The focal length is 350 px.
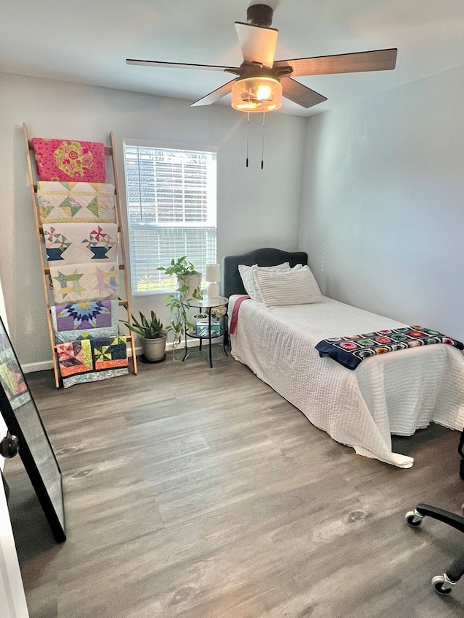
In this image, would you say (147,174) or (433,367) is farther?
(147,174)

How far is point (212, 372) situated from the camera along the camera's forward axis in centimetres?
330

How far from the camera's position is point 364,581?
146cm

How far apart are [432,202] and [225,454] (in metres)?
2.37

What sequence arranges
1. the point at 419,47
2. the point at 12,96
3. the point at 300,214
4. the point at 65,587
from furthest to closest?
the point at 300,214, the point at 12,96, the point at 419,47, the point at 65,587

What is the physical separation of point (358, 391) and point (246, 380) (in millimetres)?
1200

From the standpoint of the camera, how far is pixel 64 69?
253 cm

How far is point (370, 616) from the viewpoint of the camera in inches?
52.7

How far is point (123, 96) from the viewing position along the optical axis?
3.03 meters

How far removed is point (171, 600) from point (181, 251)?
2865 mm

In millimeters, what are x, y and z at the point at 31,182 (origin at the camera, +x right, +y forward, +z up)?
(-1595, 2776, 1007)

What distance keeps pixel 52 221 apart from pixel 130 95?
1301mm

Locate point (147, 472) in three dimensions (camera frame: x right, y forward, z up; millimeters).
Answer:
(-495, 2041, -954)

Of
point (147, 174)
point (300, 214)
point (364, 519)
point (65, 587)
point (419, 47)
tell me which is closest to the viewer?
point (65, 587)

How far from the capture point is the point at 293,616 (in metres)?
1.34

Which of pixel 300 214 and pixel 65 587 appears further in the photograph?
pixel 300 214

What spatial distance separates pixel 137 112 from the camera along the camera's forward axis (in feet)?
10.2

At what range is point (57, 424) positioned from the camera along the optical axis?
2.47m

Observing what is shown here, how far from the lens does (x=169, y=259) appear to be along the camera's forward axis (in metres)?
3.58

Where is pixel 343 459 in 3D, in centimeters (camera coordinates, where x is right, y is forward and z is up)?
(69, 216, -94)

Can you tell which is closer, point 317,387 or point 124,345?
point 317,387

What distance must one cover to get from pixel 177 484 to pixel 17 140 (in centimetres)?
283

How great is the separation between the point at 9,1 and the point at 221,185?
217 cm
